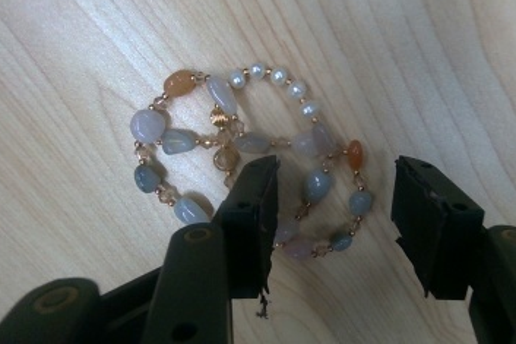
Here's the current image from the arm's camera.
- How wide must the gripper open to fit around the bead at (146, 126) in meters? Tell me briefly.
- Best guess: 0.011 meters.
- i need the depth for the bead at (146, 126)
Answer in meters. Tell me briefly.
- Maybe 0.105 meters.
